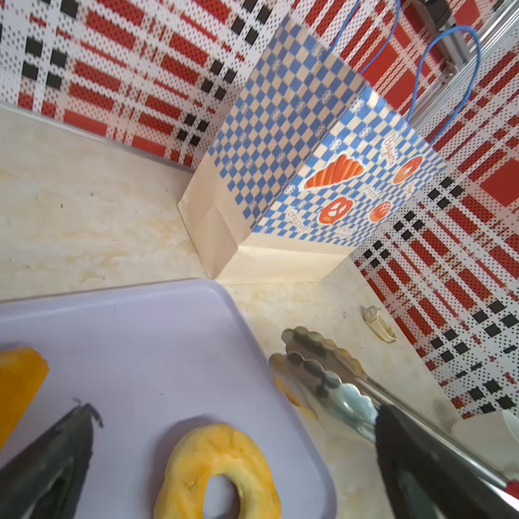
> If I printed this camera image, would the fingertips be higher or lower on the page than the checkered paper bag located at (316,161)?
lower
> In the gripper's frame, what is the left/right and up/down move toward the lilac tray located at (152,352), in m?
0.078 metres left, then 0.118 metres down
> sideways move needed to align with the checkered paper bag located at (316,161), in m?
0.088 metres right
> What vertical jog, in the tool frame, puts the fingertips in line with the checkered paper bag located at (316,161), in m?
0.035 metres up
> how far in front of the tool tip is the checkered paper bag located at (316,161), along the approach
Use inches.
9.7 inches
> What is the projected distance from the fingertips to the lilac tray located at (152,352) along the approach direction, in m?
0.156 metres
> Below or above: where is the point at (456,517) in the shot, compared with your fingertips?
below
